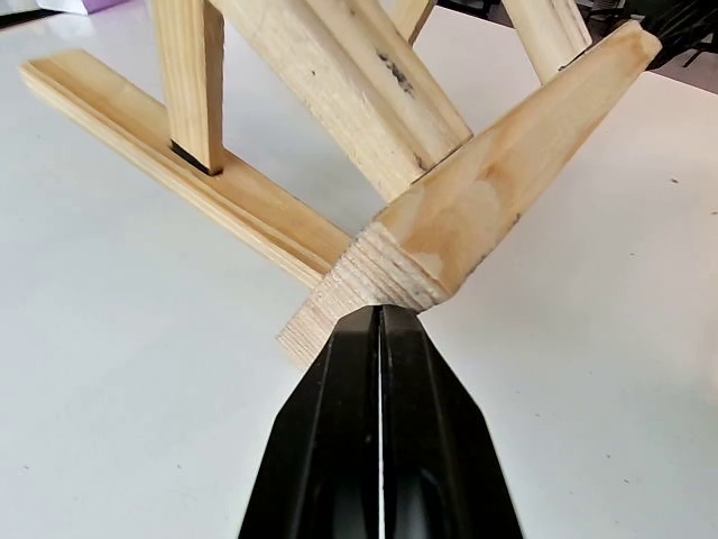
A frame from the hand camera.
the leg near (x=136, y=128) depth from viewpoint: 0.158 metres
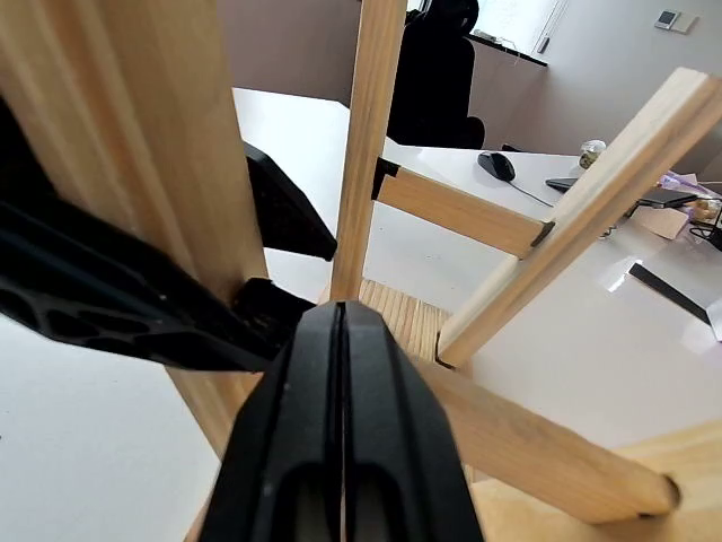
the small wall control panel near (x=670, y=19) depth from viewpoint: 1.671 metres
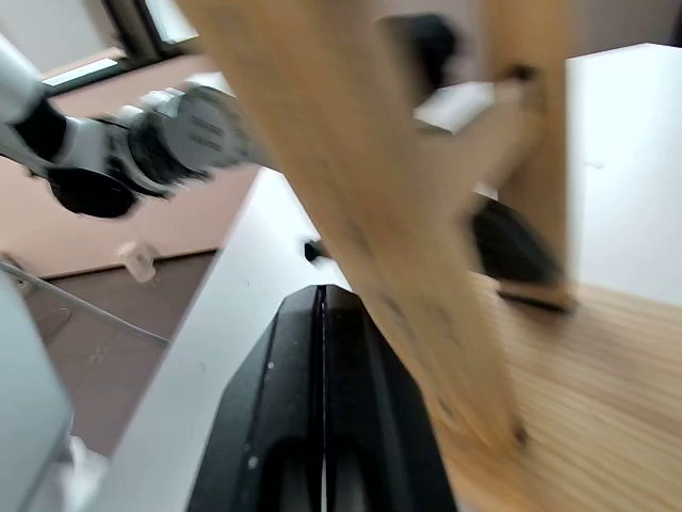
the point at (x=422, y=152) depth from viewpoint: 0.085 metres
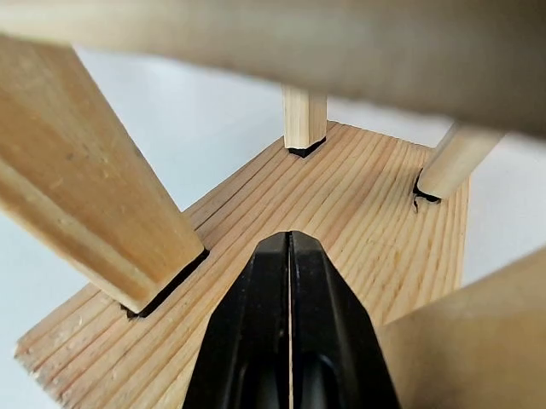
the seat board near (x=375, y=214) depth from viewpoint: 0.173 metres
